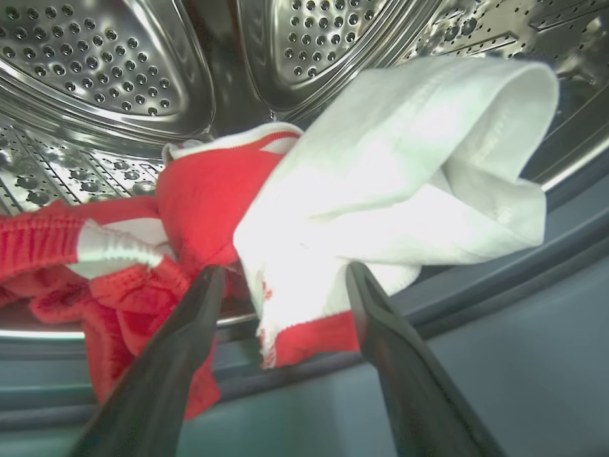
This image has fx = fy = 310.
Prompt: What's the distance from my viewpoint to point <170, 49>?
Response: Approx. 28.0 cm

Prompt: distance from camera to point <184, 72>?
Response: Approx. 29.6 cm

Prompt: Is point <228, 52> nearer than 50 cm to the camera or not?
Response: Yes

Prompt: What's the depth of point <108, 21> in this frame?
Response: Approx. 25.4 cm

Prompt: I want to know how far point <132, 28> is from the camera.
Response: Approx. 26.2 cm

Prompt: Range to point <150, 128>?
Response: Approx. 31.6 cm

